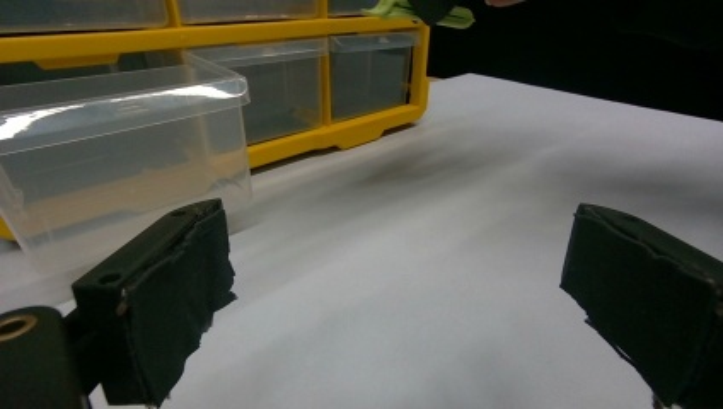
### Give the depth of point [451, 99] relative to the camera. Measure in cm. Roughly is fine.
54 centimeters

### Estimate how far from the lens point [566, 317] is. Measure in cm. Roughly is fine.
19 centimeters

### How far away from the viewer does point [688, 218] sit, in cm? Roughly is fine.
27 centimeters

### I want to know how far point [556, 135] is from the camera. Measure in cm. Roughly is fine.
42 centimeters

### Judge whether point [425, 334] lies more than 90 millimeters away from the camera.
yes

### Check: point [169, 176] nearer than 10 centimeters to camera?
no

